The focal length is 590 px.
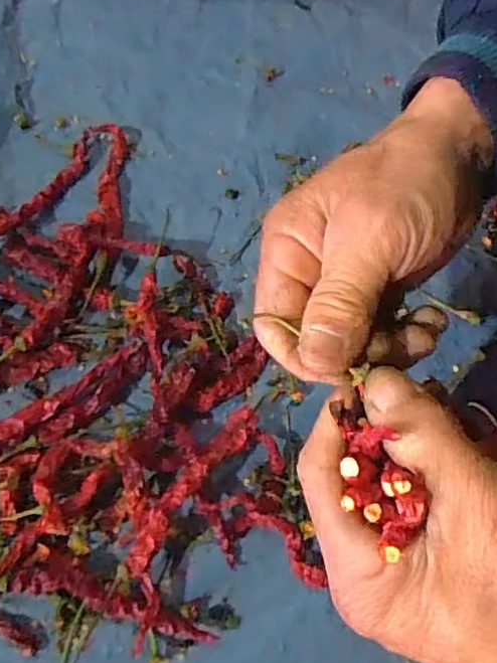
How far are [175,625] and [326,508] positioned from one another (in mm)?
177

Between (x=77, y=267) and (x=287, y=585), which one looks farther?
(x=77, y=267)

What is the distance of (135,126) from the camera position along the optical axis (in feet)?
1.558

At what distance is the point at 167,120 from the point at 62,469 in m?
0.288

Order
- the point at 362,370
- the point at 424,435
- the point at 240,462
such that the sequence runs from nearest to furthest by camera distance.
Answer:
1. the point at 424,435
2. the point at 362,370
3. the point at 240,462

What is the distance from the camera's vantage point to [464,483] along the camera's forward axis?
18.9 cm

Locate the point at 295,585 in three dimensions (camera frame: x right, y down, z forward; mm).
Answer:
(28, 147, 355)

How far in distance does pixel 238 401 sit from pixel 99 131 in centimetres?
25.0

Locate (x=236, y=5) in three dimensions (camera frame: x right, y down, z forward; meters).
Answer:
(-0.011, -0.309, 0.532)

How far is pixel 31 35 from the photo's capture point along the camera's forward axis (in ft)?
1.654

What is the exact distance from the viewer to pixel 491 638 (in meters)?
0.187

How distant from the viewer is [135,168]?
1.511 ft

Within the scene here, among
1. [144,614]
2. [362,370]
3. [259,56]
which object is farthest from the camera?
[259,56]

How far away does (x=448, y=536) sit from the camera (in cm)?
19.4

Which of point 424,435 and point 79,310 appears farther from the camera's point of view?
point 79,310

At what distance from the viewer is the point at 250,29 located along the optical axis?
1.709ft

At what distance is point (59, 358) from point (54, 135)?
0.196 meters

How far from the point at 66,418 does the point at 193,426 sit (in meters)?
0.080

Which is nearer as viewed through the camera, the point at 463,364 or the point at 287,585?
the point at 287,585

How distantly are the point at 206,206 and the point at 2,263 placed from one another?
15.4 cm

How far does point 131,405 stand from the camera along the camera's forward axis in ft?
1.289

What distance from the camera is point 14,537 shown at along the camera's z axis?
0.357m

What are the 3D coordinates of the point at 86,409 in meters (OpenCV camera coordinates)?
(-0.102, 0.048, 0.376)
